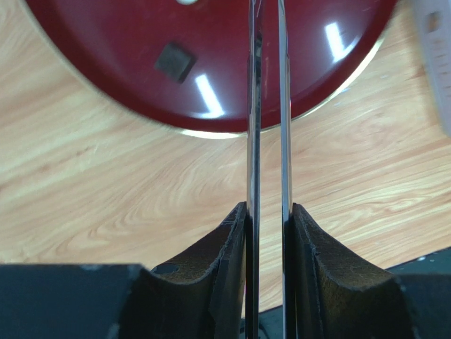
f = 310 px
- As seen in the frame, on which horizontal side of the dark square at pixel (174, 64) are the fingertips?
- right
- What is the camera-frame offset (left/right, up/down, forward/back) of the red plate at pixel (111, 34) relative to the dark square at pixel (174, 64)? A rough figure will do.
- left: 2 inches, up: 1 inch, forward: 0 inches
